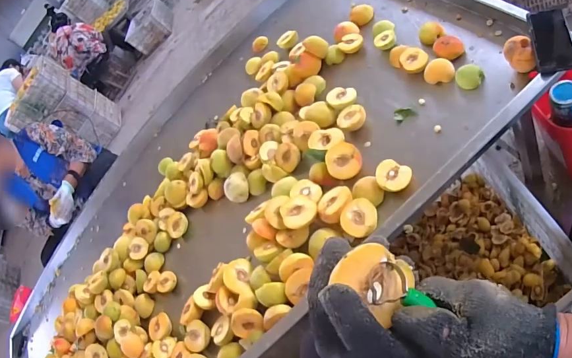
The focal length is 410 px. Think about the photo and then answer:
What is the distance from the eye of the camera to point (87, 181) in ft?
5.169

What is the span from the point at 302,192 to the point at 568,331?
614 millimetres

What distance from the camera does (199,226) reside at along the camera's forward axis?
1.044 meters

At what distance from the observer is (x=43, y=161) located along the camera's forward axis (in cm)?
156.3

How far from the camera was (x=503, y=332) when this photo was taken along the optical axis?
23.8 cm

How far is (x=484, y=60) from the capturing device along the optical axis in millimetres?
792

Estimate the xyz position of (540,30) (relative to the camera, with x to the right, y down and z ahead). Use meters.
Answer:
(0.478, -0.312, 0.650)

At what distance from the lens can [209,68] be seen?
144.2 centimetres

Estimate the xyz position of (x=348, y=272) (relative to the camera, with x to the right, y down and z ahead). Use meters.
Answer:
(0.046, 0.070, 0.299)

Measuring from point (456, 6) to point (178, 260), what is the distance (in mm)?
964

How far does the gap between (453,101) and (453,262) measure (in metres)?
0.392

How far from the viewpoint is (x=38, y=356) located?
1.387 meters

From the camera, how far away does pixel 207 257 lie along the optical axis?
0.965 m

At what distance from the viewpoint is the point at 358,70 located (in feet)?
3.288

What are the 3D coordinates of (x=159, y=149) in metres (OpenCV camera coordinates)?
(-0.445, -0.111, 1.384)
